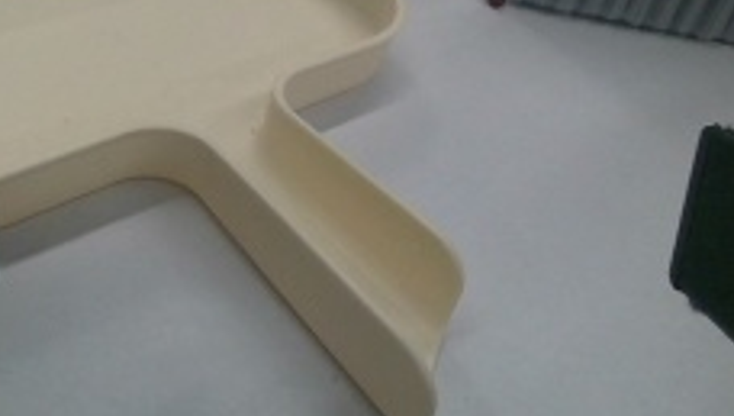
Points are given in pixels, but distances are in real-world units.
**Question:** dist the spot at pixel (130, 146) to the spot at pixel (484, 172)? Reply in plain English.
**Answer:** Estimated: 3.9 inches.

**Question:** camera to the spot at pixel (130, 146) distance pls
Reply in plain English.
**Answer:** Approximately 6.1 inches.

**Question:** What's the length of the vector from the spot at pixel (342, 404) to the spot at pixel (416, 259)? Reply in plain English.
**Answer:** About 1.3 inches apart.

**Question:** Of the spot at pixel (484, 172) and the spot at pixel (243, 201), which sits deeper in the scene? Reply in plain English.
**Answer:** The more distant is the spot at pixel (484, 172).

**Question:** Now determine: the spot at pixel (342, 404) or the spot at pixel (542, 101), which is farther from the camera? Reply in plain English.
**Answer:** I think the spot at pixel (542, 101).

